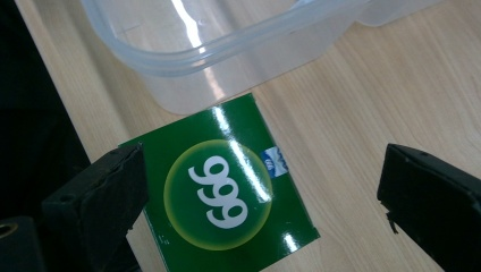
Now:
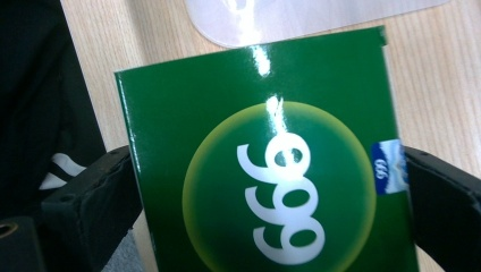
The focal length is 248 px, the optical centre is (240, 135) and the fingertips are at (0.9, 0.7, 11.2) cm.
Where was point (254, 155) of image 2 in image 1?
[198, 171]
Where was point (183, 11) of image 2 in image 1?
[149, 98]
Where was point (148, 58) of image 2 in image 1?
[130, 133]
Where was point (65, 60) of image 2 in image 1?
[64, 148]
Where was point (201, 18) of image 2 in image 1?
[162, 100]
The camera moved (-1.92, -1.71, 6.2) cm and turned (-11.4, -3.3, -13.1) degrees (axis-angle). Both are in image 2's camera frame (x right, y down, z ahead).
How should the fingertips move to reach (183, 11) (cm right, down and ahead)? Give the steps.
Match in image 1: (149, 98)
Lens distortion: small
Without the rotation = (149, 98) rotated by (11.4, 3.3, 13.1) degrees = (177, 28)
Disparity in y = 28 − 11 = 17 px
Pixels from centre = 28 − 135 = -107 px
Depth = (focal length × move down − pixels from centre × move ahead) / disparity = (248 × (-1.71) − (-107) × 6.2) / 17 = (-424.08 − (-663.4)) / 17 = 239.32 / 17 = 14.1 cm
Right of the camera = (x − centre x) × depth / focal length = (183 − 240) × 14.1 / 248 = -3.2 cm
Down from the camera = (y − centre y) × depth / focal length = (11 − 135) × 14.1 / 248 = -7.0 cm
Offset = (right, down, depth) − fingertips = (-3.2, -7.0, 14.1) − (0.9, 0.7, 11.2) = (-4.1, -7.7, 2.9) cm
If I closed now, would that point be between the fingertips? no
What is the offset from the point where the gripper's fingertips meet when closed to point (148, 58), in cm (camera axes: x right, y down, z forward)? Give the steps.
Match in image 1: (130, 133)
Lens distortion: small
Without the rotation = (130, 133) rotated by (11.4, 3.3, 13.1) degrees = (152, 60)
Disparity in x = 152 − 148 = 4 px, too small to triangulate
Depth by eye ≈ 14.5 cm
Right of the camera = (x − centre x) × depth / focal length = (148 − 240) × 14.5 / 248 = -5.4 cm
Down from the camera = (y − centre y) × depth / focal length = (58 − 135) × 14.5 / 248 = -4.5 cm
Offset = (right, down, depth) − fingertips = (-5.4, -4.5, 14.5) − (0.9, 0.7, 11.2) = (-6.3, -5.2, 3.3) cm
If I closed now, would that point be between the fingertips? no
